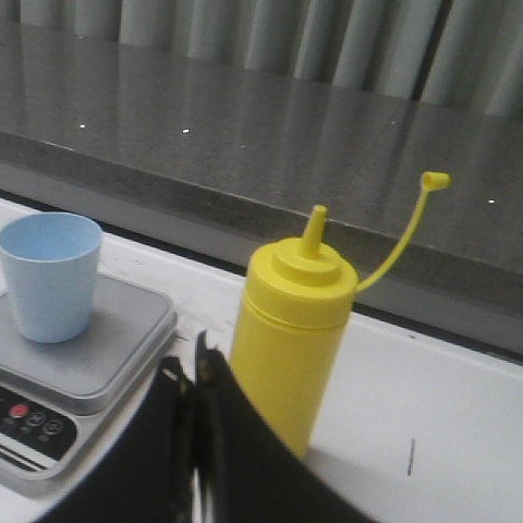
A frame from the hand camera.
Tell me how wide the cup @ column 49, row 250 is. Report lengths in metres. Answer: 0.064 m
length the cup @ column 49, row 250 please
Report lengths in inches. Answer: 4.0 in
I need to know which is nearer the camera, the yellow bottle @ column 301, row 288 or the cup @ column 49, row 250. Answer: the yellow bottle
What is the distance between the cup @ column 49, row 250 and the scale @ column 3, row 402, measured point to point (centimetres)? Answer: 11.7 cm
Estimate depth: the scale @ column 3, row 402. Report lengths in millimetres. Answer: 380 mm
